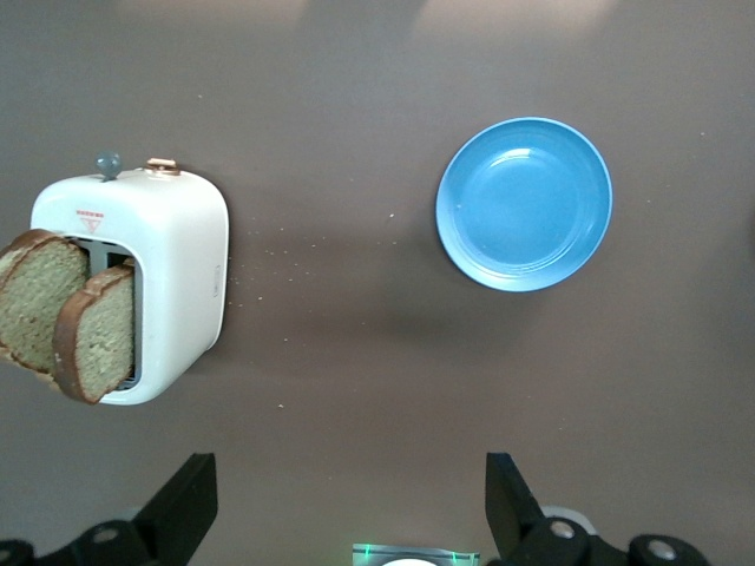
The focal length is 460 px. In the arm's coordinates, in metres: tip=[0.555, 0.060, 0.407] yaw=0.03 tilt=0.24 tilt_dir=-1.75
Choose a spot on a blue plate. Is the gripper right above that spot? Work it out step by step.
Blue plate: pixel (523, 206)
Where the gripper would land: (388, 230)
Offset right in the image ≈ 0.159 m
Offset up in the image ≈ 0.027 m
Image right, in the arm's axes = (cos(yaw), sin(yaw)) = (cos(0.03), sin(0.03)) = (1.000, 0.030)
Image up, in the arm's axes = (-sin(yaw), cos(yaw)) = (-0.030, 1.000)
Move = offset right × image right + offset up × image up = 0.159 × (1.000, 0.030) + 0.027 × (-0.030, 1.000) = (0.158, 0.032) m
New position = tip + move = (0.555, 0.060) + (0.158, 0.032) = (0.713, 0.092) m
Length of the move = √(0.158² + 0.032²) = 0.161 m
Lined up (within 0.02 m)? 0.161 ≥ 0.02, so no
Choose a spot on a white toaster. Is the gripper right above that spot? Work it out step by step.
White toaster: pixel (158, 215)
Where the gripper would land: (388, 230)
Offset right in the image ≈ -0.200 m
Offset up in the image ≈ 0.048 m
Image right, in the arm's axes = (cos(yaw), sin(yaw)) = (cos(0.03), sin(0.03)) = (1.000, 0.030)
Image up, in the arm's axes = (-sin(yaw), cos(yaw)) = (-0.030, 1.000)
Move = offset right × image right + offset up × image up = -0.200 × (1.000, 0.030) + 0.048 × (-0.030, 1.000) = (-0.201, 0.042) m
New position = tip + move = (0.555, 0.060) + (-0.201, 0.042) = (0.354, 0.102) m
Length of the move = √((-0.201)² + 0.042²) = 0.205 m
Lined up (within 0.02 m)? 0.205 ≥ 0.02, so no
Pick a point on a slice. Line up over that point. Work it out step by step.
Slice: pixel (92, 342)
Where the gripper would land: (388, 230)
Offset right in the image ≈ -0.241 m
Offset up in the image ≈ -0.047 m
Image right, in the arm's axes = (cos(yaw), sin(yaw)) = (cos(0.03), sin(0.03)) = (1.000, 0.030)
Image up, in the arm's axes = (-sin(yaw), cos(yaw)) = (-0.030, 1.000)
Move = offset right × image right + offset up × image up = -0.241 × (1.000, 0.030) + (-0.047) × (-0.030, 1.000) = (-0.240, -0.054) m
New position = tip + move = (0.555, 0.060) + (-0.240, -0.054) = (0.315, 0.006) m
Length of the move = √((-0.240)² + (-0.054)²) = 0.246 m
Lined up to begin with (within 0.02 m)? 0.246 ≥ 0.02, so no
